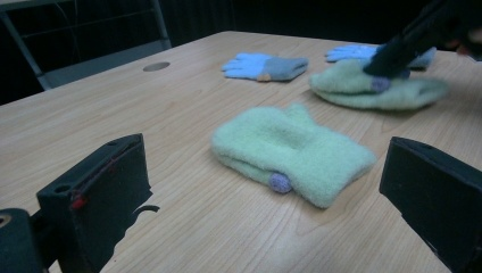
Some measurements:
**Question:** Suppose a person claims the fuzzy blue glove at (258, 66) is closer to the lens than the matching green mitten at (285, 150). Is that person right or wrong?
**Answer:** wrong

**Question:** Suppose you skip the matching green mitten except when it is nearer the camera than the fuzzy blue glove. Do you skip the matching green mitten?
**Answer:** no

**Question:** Moving your eyes downward from the top of the picture, which do you hit first: the fuzzy blue glove or the matching green mitten?
**Answer:** the fuzzy blue glove

